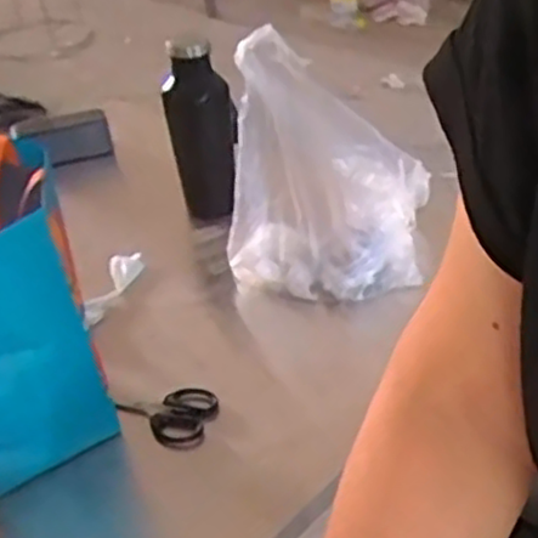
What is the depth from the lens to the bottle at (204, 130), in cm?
101.4
